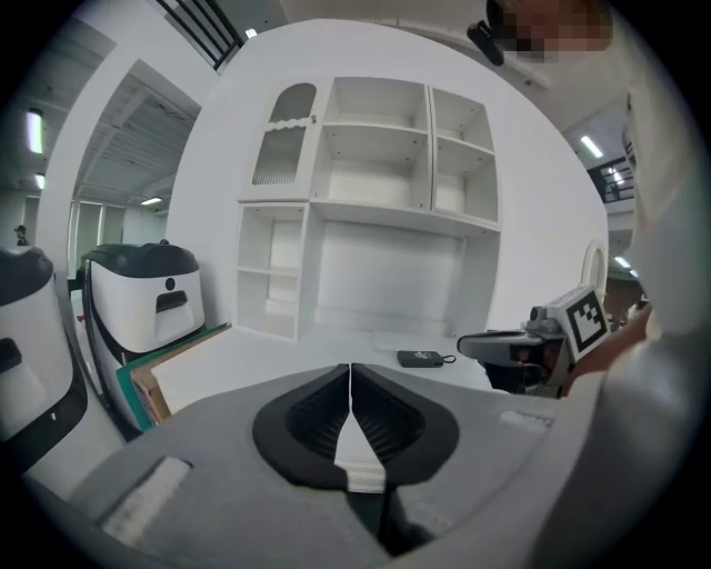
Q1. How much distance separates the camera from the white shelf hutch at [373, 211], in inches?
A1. About 22.4 inches from the camera.

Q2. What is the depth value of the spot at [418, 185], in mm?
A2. Approximately 595 millimetres.

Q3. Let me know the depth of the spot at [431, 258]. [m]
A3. I'd say 0.755 metres.

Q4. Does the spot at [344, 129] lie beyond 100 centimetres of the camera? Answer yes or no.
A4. No

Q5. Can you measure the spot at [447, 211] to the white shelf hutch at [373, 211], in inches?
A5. Just about 10.0 inches.

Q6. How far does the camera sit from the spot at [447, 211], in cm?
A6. Close to 49.4 centimetres.

